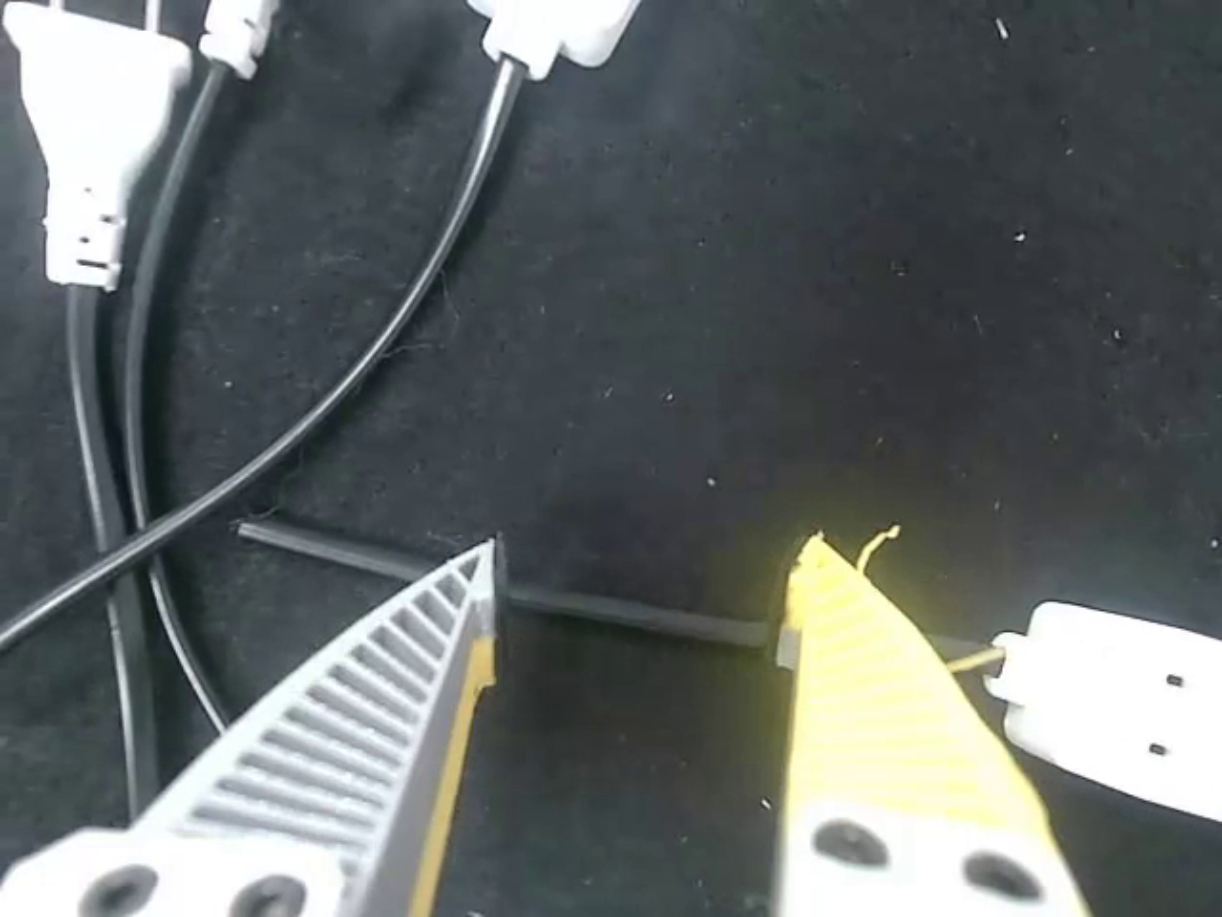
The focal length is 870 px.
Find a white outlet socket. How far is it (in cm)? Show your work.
Position in the image: (1127, 698)
Endpoints: (1095, 779), (1135, 620)
Apparent size = sqrt((1135 - 1095)^2 + (779 - 620)^2) = 164 px
Real size ≈ 2.8 cm
Distance = focal length * real size / apparent size = 870 * 2.8 / 164 = 14.9 cm
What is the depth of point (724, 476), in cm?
15.7
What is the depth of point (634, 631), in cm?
15.2
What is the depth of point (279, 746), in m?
0.089
